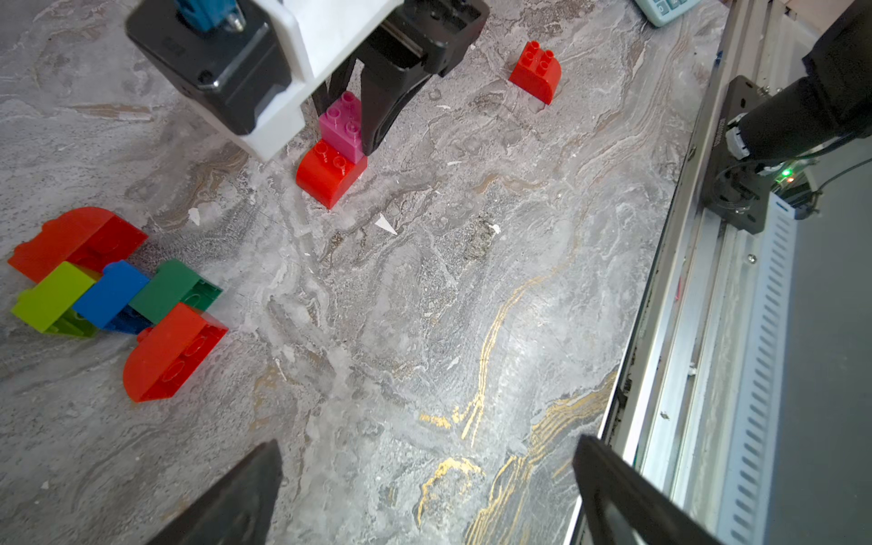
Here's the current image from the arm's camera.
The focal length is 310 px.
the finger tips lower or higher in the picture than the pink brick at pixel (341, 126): Lower.
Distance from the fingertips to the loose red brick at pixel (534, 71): 31.9 centimetres.
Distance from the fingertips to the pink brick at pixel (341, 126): 18.7 centimetres.
